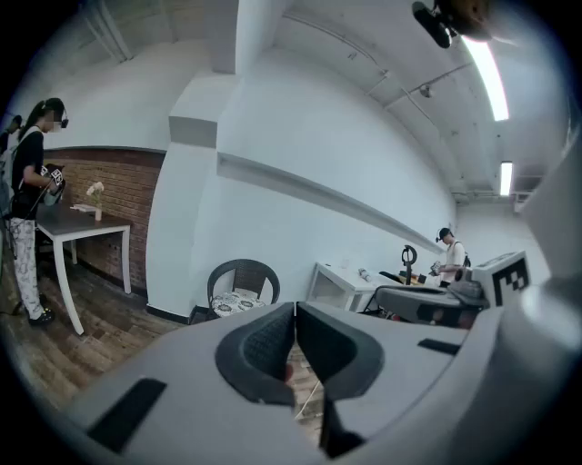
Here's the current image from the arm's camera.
Need depth of the point at (393,154) from the camera. Roughly is fine.
144 centimetres
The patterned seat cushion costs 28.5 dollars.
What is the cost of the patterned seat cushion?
The patterned seat cushion costs 28.5 dollars.
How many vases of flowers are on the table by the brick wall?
Just one.
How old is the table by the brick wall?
Can't tell from the photo.
how far the point at (285,278) from the point at (202,225)
Roughly is fine.
90 centimetres
Distance from the point at (190,290) to the chair at (244,273)? Roughly is fine.
48 centimetres
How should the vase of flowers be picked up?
Grip the vase gently around its body and keep it upright so the flowers don't fall out.
Can you tell if the point at (284,257) is closer to the camera than the chair at (244,273)? Write 1 for yes and 0 for no.
0
